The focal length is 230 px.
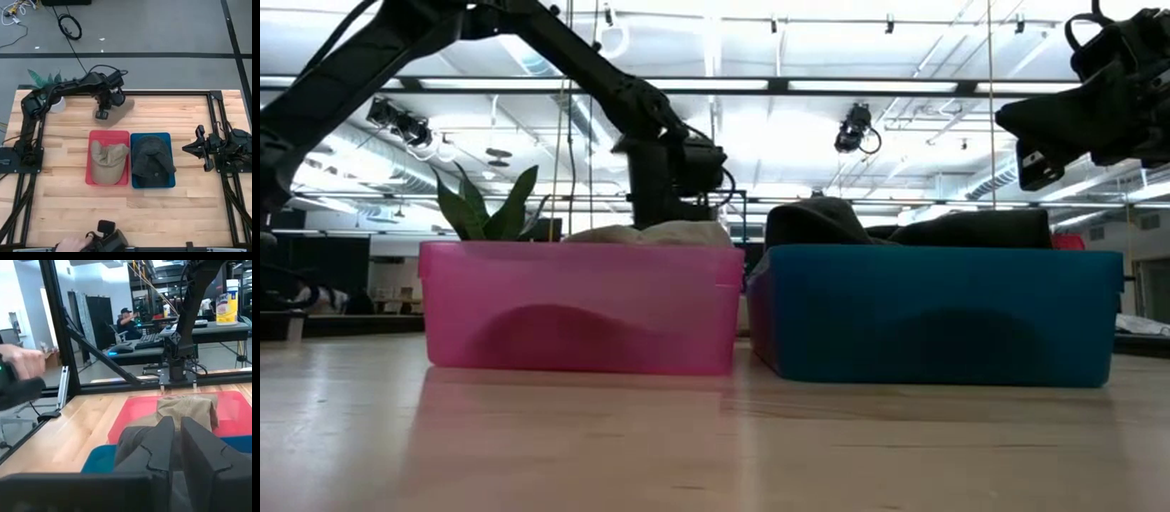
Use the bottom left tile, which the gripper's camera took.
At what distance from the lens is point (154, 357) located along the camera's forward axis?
1.110 m

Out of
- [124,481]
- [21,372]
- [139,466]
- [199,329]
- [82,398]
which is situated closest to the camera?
[124,481]

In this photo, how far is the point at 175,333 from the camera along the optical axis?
2.254 ft

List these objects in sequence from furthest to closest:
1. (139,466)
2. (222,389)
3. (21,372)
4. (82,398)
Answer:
(82,398) → (222,389) → (21,372) → (139,466)

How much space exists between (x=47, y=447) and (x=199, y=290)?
53.1 cm

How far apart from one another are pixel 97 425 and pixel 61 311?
0.379 meters

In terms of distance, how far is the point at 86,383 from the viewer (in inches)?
34.85

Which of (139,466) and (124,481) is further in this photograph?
(139,466)

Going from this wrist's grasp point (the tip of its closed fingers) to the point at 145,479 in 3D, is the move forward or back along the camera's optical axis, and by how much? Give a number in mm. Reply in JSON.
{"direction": "back", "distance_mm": 72}

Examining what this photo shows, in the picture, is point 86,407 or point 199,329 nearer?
point 86,407

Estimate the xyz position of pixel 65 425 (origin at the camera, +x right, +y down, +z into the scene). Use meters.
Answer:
(-0.152, 0.102, 0.609)

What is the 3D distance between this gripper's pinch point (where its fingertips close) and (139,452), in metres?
0.043

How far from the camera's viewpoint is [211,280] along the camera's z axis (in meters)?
0.559

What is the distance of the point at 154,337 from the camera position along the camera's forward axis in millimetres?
1397

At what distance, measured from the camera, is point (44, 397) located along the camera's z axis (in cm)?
87.1

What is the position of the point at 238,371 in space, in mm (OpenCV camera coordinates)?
(410, -55, 781)

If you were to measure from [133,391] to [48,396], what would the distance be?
318 mm

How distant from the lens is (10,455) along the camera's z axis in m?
0.514

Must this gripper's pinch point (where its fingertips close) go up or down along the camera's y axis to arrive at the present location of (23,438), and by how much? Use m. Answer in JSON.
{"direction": "down", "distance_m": 0.105}

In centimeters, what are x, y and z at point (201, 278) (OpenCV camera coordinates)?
(18.9, -27.1, 54.9)

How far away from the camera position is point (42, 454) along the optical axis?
0.494 m

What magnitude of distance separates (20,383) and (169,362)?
480 millimetres

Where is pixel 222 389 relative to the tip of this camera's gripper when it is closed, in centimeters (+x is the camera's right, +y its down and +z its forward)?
(27.3, -0.7, 56.5)

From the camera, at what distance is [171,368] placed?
0.751 metres

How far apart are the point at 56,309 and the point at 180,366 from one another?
421 mm

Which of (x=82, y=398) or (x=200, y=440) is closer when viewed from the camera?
(x=200, y=440)

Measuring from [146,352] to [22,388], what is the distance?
797mm
